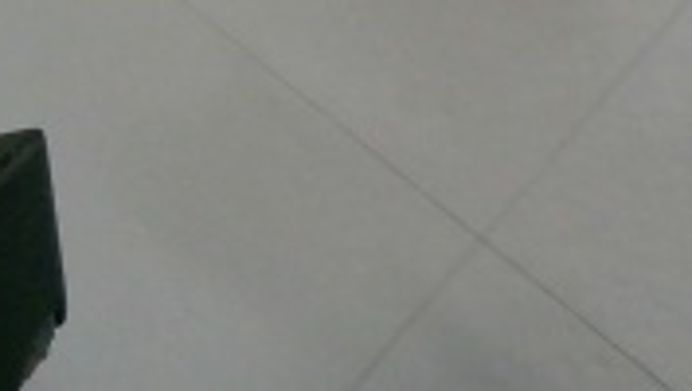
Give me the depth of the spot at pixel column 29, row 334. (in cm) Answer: 8.6 cm.
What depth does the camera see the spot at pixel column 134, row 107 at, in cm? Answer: 19.2 cm.
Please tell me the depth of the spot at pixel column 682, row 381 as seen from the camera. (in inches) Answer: 6.4 in.
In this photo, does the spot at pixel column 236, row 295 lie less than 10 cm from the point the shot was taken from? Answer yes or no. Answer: No.
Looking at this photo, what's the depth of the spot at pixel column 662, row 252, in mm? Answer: 172 mm.
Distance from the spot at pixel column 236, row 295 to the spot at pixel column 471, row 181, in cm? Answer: 5.4 cm.
